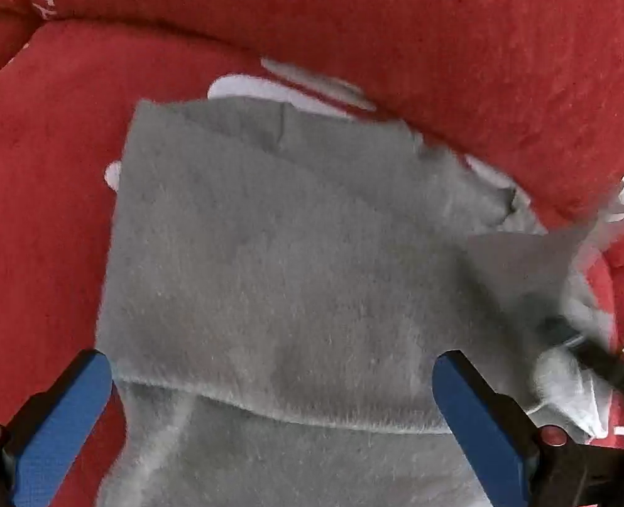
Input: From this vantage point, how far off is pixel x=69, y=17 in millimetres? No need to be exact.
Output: approx. 217mm
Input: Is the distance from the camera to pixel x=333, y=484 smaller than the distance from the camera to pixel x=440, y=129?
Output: yes
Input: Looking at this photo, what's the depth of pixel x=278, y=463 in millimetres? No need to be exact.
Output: approx. 166mm
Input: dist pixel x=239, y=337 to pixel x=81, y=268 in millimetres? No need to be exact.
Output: approx. 88mm
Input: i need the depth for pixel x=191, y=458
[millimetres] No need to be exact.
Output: approx. 151mm
